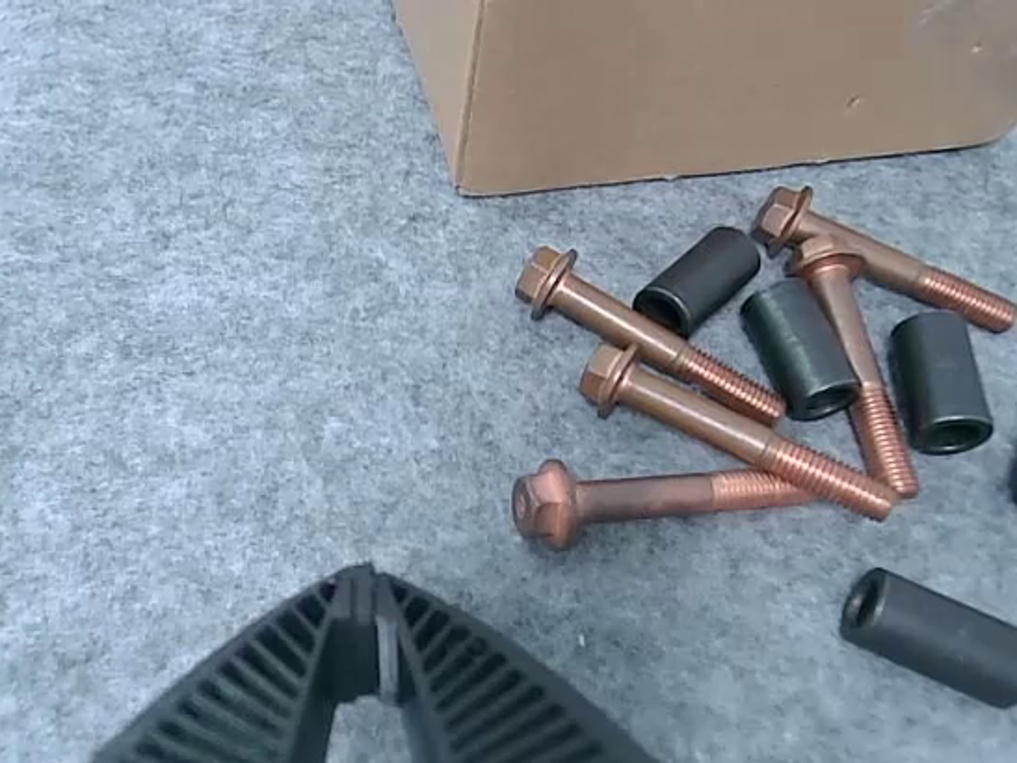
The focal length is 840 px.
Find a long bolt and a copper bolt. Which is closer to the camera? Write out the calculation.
Long bolt: at (616, 380), depth ~ 20.3 cm
Copper bolt: at (789, 218), depth ~ 23.7 cm
Depths: 20.3 < 23.7
Closer to the camera: long bolt
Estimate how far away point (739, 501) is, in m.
0.196
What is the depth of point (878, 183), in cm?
26.7
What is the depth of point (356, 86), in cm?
27.2
